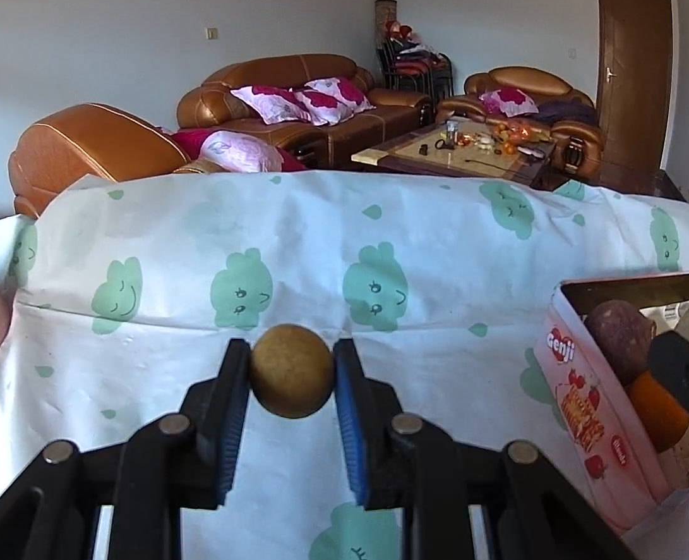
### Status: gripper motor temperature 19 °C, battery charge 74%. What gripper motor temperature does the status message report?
The gripper motor temperature is reported as 19 °C.

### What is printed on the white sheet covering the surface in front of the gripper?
Green smiling cloud-like faces and drops

### Range to the small round tan fruit at [291, 379]? Write numbers in words.
ten centimetres

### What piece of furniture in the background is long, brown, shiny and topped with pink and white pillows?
Sofa

### What's the distance from my viewpoint to point [122, 46]? Write numbers in words.
one hundred seventy-four centimetres

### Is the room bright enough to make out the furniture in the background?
Yes, the room is lit well enough for the background furniture to be seen clearly.

### Please report the distance between the lens and the tin at [583, 394]. Write numbers in words.
seventeen centimetres

